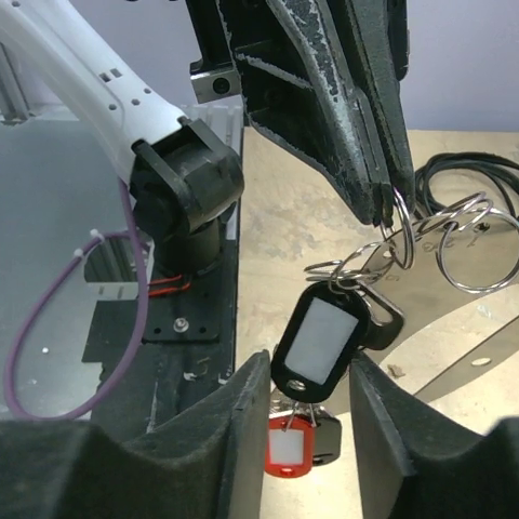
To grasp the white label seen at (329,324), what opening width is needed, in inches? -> approx. 0.5 in
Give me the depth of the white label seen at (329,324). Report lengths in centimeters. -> approx. 13.5 cm
